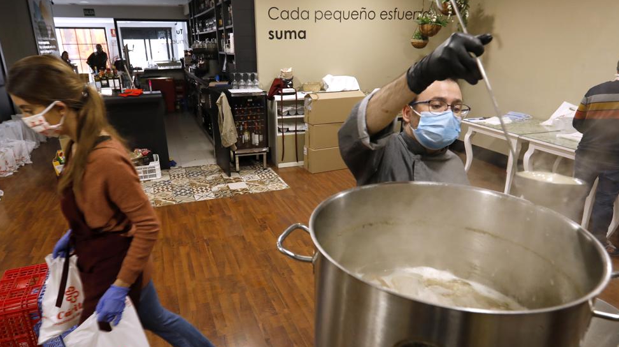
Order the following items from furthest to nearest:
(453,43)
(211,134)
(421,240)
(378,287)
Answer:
(211,134) > (421,240) > (453,43) > (378,287)

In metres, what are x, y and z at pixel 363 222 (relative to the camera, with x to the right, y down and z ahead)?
(0.12, 0.11, 0.84)

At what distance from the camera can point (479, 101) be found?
532cm

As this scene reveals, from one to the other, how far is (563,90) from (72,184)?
464 cm

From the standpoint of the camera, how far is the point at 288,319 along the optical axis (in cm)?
226

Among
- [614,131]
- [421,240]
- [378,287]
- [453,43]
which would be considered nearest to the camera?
[378,287]

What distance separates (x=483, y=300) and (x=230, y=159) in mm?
4277

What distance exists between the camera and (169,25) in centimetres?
1213

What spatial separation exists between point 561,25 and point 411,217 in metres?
4.37

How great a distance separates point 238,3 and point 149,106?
1.72m

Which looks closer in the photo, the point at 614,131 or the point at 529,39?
the point at 614,131

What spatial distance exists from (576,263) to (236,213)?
3.26 meters

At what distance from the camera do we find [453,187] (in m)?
0.80

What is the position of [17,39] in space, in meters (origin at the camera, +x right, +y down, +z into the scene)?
(-5.69, -2.61, 7.47)

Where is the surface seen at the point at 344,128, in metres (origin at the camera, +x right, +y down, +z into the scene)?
(0.10, -0.12, 0.99)

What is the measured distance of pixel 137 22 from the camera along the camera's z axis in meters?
11.7

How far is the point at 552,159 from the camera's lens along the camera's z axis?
3904mm

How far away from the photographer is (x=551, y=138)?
3.31 meters

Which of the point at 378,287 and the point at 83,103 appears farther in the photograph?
the point at 83,103

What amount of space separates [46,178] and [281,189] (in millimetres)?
2936

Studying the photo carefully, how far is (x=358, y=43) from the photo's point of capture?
5.32 m

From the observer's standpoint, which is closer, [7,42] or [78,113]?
[78,113]

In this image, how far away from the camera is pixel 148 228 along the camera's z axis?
52.0 inches
